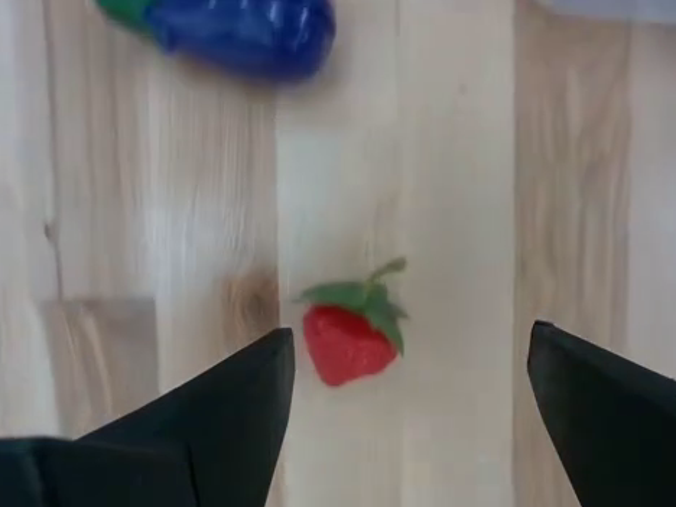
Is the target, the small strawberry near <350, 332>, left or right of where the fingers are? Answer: To grasp the small strawberry near <350, 332>, the jaws have to slide left.
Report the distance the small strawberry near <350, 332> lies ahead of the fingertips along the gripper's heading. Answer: Ignoring sideways offset, the small strawberry near <350, 332> is ahead of the fingertips along the tool axis by 3.0 cm.
